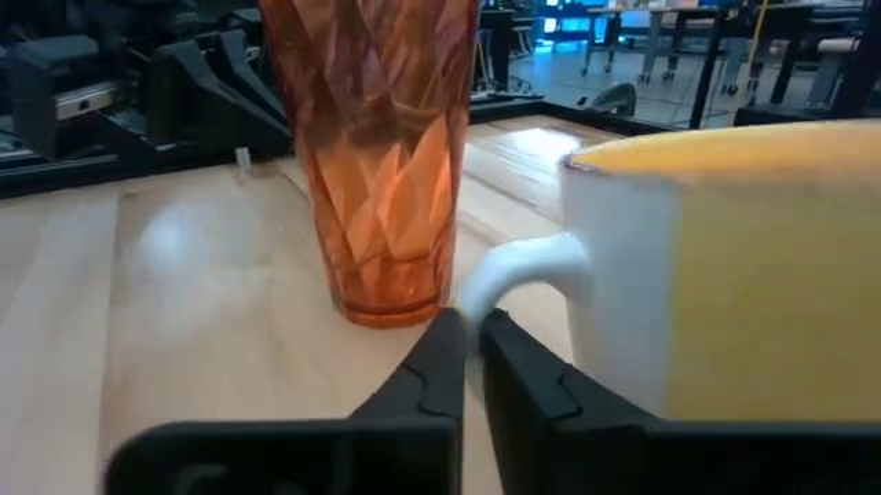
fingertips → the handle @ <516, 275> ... 1.6cm
